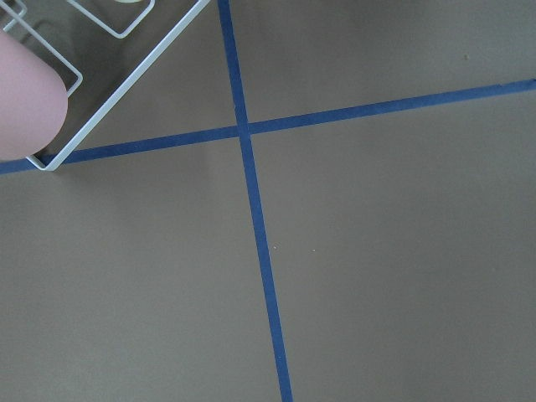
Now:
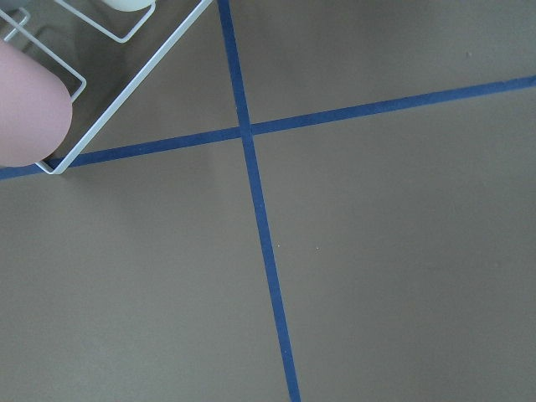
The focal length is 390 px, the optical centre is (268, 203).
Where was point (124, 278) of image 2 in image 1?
[115, 278]
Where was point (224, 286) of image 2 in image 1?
[218, 287]
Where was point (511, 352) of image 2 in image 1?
[510, 359]
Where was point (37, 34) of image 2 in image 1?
[35, 27]
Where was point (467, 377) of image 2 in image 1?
[466, 384]
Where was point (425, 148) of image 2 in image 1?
[424, 150]
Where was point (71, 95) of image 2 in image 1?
[67, 89]
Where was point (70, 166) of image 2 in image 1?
[64, 162]
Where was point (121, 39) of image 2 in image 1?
[120, 35]
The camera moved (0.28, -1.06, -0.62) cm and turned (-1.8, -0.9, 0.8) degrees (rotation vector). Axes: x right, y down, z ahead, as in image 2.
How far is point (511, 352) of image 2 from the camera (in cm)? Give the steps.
Match in image 1: (510, 359)
Lens distortion: small
Without the rotation = (510, 359) rotated by (1.8, 0.9, -0.8) degrees = (518, 343)
Parallax in y = 343 - 352 = -9 px, too small to triangulate
Estimated depth ≈ 36.7 cm
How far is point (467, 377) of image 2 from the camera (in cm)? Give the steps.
Match in image 1: (466, 384)
Lens distortion: small
Without the rotation = (466, 384) rotated by (1.8, 0.9, -0.8) degrees = (473, 368)
Parallax in y = 368 - 377 = -9 px, too small to triangulate
Estimated depth ≈ 36.9 cm
